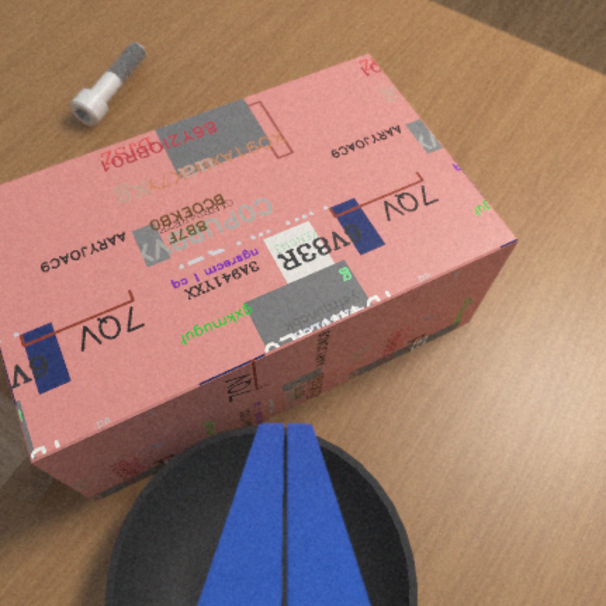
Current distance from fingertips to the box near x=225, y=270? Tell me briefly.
The box near x=225, y=270 is 4.5 inches away.
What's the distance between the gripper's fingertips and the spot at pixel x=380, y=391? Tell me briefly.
Approximately 6.7 inches.
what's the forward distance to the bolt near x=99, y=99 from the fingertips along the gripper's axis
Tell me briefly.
10.5 inches more.
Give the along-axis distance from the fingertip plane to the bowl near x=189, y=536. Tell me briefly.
3.6 inches ahead.
